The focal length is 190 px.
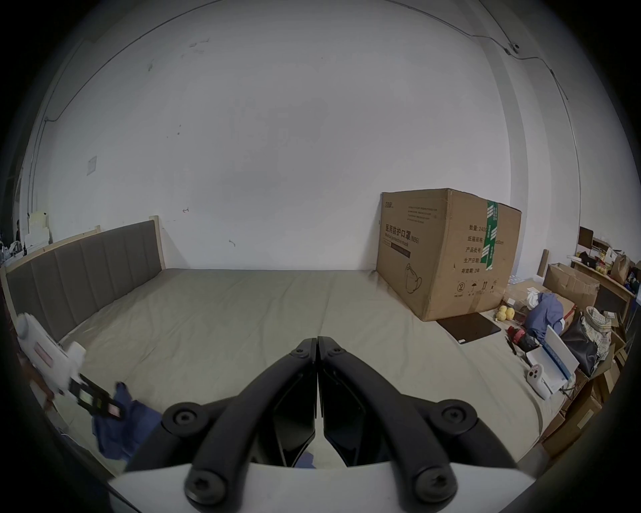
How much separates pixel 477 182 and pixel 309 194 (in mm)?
1332

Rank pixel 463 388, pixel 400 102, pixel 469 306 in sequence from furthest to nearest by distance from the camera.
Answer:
pixel 400 102 → pixel 469 306 → pixel 463 388

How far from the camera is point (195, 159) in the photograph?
93.2cm

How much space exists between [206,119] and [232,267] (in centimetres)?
100.4

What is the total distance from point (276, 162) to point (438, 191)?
2.831ft

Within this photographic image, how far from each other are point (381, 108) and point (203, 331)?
1.486 m

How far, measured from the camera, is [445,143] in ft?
3.292

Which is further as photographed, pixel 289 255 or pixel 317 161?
pixel 289 255

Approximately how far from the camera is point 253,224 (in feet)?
3.566

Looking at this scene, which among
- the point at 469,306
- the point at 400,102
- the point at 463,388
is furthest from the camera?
the point at 400,102

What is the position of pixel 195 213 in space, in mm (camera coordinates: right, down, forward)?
(-805, -281, 1030)

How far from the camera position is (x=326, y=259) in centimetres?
118.3

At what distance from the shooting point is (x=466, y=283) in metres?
0.605

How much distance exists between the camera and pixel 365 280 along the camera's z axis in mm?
1030

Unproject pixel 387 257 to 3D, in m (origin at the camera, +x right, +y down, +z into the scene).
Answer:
(0.378, 0.000, 1.028)

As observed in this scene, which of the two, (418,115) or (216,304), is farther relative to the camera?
(418,115)

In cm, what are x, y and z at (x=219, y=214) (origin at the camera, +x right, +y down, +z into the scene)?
(-62.5, -26.4, 105.0)

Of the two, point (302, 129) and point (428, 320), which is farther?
point (302, 129)

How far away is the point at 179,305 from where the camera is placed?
65.9cm

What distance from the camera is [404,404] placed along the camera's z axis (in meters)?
0.048

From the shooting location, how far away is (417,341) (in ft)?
1.751

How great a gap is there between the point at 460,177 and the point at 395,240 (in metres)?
0.840

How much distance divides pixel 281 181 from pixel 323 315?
0.776 m
